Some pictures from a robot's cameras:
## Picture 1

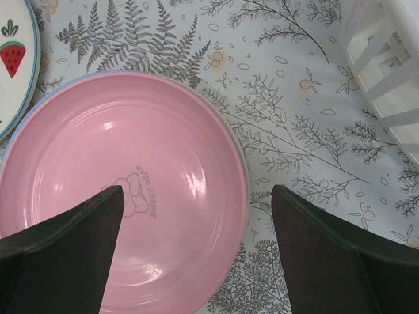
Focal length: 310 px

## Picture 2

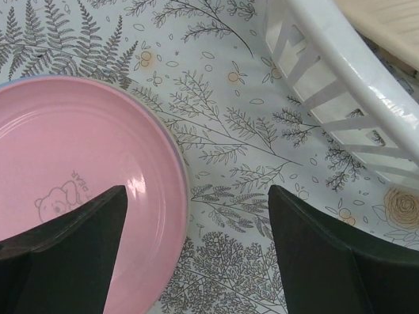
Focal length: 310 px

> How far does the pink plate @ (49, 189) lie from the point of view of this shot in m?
Along the camera's viewing axis, the pink plate @ (49, 189) is 0.240 m out.
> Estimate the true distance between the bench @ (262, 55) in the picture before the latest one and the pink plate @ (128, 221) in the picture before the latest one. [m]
The 3D distance between the bench @ (262, 55) in the picture before the latest one and the pink plate @ (128, 221) in the picture before the latest one comes to 0.179 m.
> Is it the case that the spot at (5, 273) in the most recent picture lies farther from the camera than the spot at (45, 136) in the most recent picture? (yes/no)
No
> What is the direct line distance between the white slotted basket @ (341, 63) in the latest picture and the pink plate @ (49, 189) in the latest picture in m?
The distance from the white slotted basket @ (341, 63) in the latest picture to the pink plate @ (49, 189) in the latest picture is 0.225 m.
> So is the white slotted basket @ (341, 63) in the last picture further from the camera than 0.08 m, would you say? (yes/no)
Yes
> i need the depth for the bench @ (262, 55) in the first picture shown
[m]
Relative to the camera, the bench @ (262, 55) in the first picture shown sits at a depth of 0.265 m.
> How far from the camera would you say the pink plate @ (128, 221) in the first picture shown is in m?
Relative to the camera, the pink plate @ (128, 221) in the first picture shown sits at a depth of 0.251 m.
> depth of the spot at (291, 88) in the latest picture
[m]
The spot at (291, 88) in the latest picture has a depth from the camera of 0.238 m.
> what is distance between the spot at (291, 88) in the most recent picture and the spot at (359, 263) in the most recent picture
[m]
The straight-line distance between the spot at (291, 88) in the most recent picture and the spot at (359, 263) in the most recent picture is 0.189 m.
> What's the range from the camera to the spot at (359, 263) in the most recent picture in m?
The spot at (359, 263) in the most recent picture is at a depth of 0.067 m.
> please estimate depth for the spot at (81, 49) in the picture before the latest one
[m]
The spot at (81, 49) in the picture before the latest one lies at roughly 0.298 m from the camera.
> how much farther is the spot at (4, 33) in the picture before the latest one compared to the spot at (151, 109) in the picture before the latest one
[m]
The depth of the spot at (4, 33) in the picture before the latest one minus the depth of the spot at (151, 109) in the picture before the latest one comes out to 0.056 m.
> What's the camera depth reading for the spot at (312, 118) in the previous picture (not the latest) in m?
The camera depth at the spot at (312, 118) in the previous picture (not the latest) is 0.257 m.
